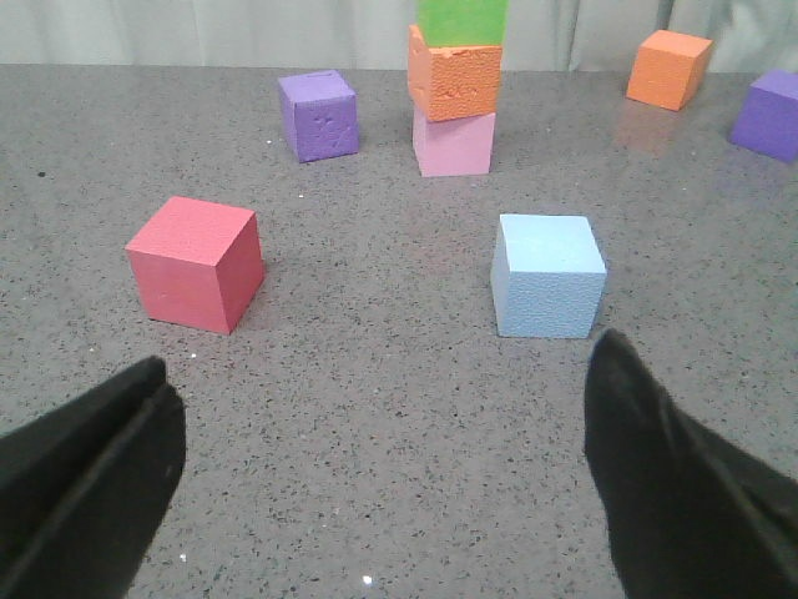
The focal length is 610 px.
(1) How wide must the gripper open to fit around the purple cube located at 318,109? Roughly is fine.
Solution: 7 cm
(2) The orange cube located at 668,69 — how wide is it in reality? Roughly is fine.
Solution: 8 cm
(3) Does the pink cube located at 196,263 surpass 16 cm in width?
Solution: no
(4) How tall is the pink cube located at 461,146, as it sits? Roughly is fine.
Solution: 5 cm
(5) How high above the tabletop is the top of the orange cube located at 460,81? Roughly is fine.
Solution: 12 cm
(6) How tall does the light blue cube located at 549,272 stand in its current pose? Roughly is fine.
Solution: 6 cm
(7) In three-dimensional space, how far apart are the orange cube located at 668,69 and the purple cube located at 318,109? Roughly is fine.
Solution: 38 cm
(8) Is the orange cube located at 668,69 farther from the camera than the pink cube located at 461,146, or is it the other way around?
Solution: the orange cube
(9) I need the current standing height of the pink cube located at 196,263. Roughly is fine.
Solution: 6 cm
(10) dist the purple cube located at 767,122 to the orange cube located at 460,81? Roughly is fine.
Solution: 31 cm
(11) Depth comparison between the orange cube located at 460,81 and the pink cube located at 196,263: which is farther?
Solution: the orange cube
